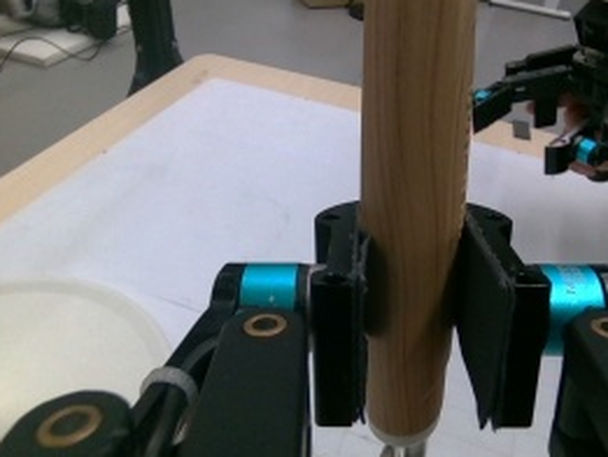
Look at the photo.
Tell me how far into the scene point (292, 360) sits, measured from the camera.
6.4cm
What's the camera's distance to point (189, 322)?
35.3cm
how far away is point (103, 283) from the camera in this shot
37.8cm
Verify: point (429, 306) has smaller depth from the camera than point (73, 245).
yes
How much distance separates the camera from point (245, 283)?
8.5cm
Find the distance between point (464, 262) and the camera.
9.1cm
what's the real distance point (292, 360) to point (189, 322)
30.3cm
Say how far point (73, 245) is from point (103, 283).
5.0cm
